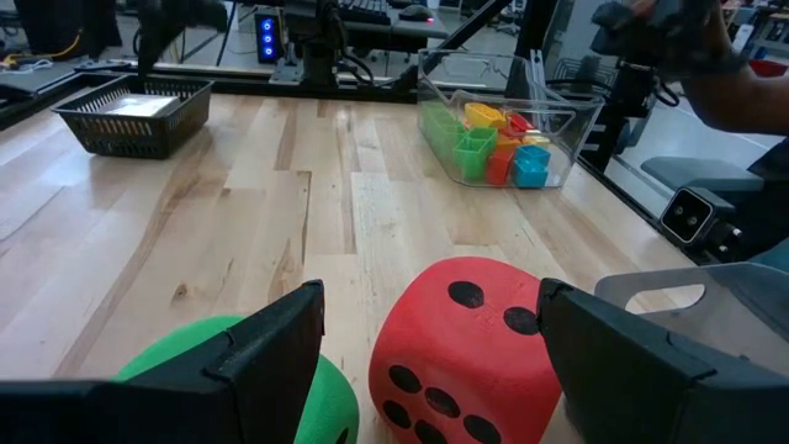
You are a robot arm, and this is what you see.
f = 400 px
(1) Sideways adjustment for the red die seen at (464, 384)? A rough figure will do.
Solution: right 16 millimeters
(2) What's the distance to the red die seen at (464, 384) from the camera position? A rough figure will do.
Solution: 156 millimeters
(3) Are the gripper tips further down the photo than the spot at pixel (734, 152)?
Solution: yes
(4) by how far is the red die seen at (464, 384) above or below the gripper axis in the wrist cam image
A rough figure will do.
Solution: down 56 millimeters
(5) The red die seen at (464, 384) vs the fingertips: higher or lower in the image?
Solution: lower
